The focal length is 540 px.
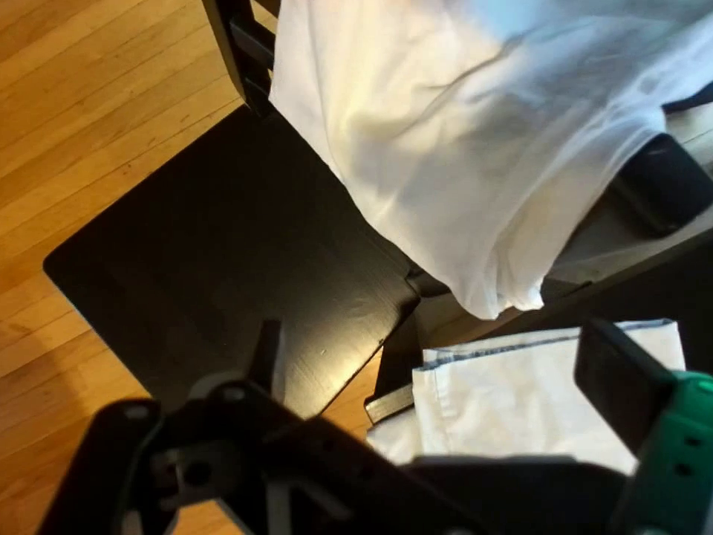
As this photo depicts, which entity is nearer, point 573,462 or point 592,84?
point 573,462

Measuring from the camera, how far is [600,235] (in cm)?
25.3

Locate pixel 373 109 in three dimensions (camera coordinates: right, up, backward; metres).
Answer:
(0.010, 0.091, -0.317)

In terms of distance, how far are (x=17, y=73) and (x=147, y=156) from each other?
409 mm

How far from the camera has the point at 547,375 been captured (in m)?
0.50

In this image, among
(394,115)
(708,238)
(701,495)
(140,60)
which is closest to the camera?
(701,495)

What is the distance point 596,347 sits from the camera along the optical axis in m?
0.15

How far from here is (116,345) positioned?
87.7 cm

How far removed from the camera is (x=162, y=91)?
4.340 feet

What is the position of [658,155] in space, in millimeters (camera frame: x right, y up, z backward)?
(122, 45, -228)

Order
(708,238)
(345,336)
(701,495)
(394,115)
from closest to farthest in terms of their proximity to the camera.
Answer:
(701,495)
(394,115)
(708,238)
(345,336)

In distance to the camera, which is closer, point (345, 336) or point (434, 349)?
point (434, 349)

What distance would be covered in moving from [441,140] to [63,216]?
52.53 inches

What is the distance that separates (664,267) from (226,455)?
506 mm

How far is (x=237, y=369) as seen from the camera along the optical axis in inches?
33.73

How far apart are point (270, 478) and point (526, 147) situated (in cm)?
21.2

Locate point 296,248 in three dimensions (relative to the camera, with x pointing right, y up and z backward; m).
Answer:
(-0.094, 0.029, -0.844)

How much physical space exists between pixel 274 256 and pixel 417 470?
0.77 meters

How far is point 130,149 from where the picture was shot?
133.7 cm

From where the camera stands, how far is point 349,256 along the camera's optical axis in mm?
838

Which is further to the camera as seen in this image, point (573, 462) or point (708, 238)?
point (708, 238)

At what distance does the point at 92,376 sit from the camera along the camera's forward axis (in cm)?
137.4

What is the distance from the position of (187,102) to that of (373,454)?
1.37 meters
